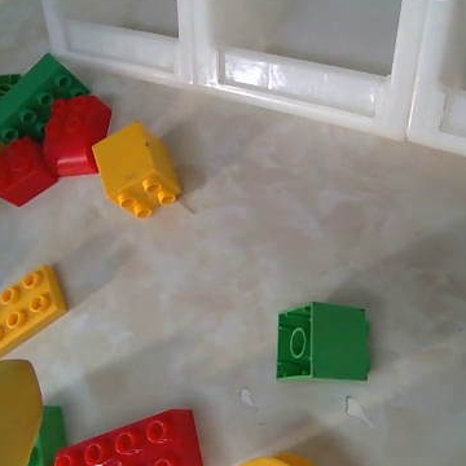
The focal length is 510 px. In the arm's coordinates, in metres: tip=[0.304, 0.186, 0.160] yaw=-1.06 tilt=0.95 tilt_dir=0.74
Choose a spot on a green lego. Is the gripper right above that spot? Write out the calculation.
Green lego: at (322, 337)
Going straight down, the gripper lands at: (389, 420)
Offset right in the picture ~ -0.021 m
Offset up in the picture ~ 0.031 m
Picture right, in the arm's axes = (cos(yaw), sin(yaw)) = (cos(-1.06), sin(-1.06)) = (0.489, -0.872)
Picture up, in the arm's axes = (-sin(yaw), cos(yaw)) = (0.872, 0.489)
Move = offset right * picture right + offset up * picture up = -0.021 * (0.489, -0.872) + 0.031 * (0.872, 0.489) = (0.017, 0.033) m
Target = tip + move = (0.304, 0.186) + (0.017, 0.033) = (0.321, 0.219) m
Distance to move = sqrt(0.017**2 + 0.033**2) = 0.037 m
Lined up (within 0.02 m)? 0.037 >= 0.02, so no
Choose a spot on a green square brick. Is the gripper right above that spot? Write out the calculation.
Green square brick: at (49, 443)
Going straight down, the gripper lands at: (389, 420)
Offset right in the picture ~ -0.164 m
Offset up in the picture ~ -0.009 m
Picture right, in the arm's axes = (cos(yaw), sin(yaw)) = (cos(-1.06), sin(-1.06)) = (0.489, -0.872)
Picture up, in the arm's axes = (-sin(yaw), cos(yaw)) = (0.872, 0.489)
Move = offset right * picture right + offset up * picture up = -0.164 * (0.489, -0.872) + (-0.009) * (0.872, 0.489) = (-0.088, 0.139) m
Target = tip + move = (0.304, 0.186) + (-0.088, 0.139) = (0.216, 0.325) m
Distance to move = sqrt((-0.088)**2 + 0.139**2) = 0.165 m
Lined up (within 0.02 m)? 0.165 >= 0.02, so no
